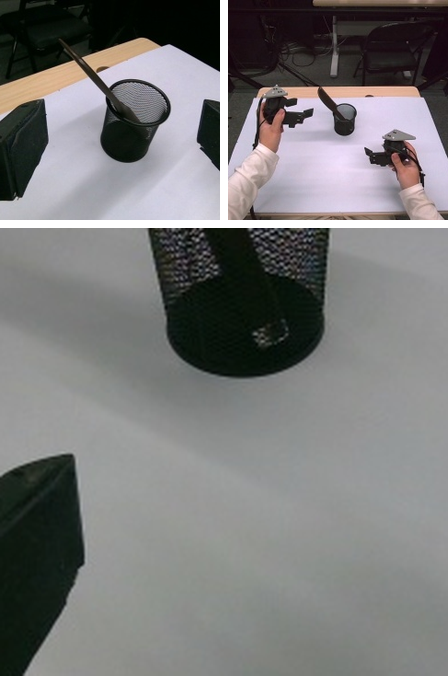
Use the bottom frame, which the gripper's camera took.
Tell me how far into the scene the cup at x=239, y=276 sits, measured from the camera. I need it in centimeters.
19.7 cm or so.
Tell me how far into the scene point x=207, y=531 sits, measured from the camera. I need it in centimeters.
19.2 cm or so.
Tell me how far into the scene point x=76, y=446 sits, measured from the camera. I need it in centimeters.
22.3 cm or so.
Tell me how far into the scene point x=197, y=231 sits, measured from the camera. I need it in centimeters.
18.4 cm or so.
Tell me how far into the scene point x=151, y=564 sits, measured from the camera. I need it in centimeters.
18.5 cm or so.
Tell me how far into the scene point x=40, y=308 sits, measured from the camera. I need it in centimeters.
28.7 cm or so.
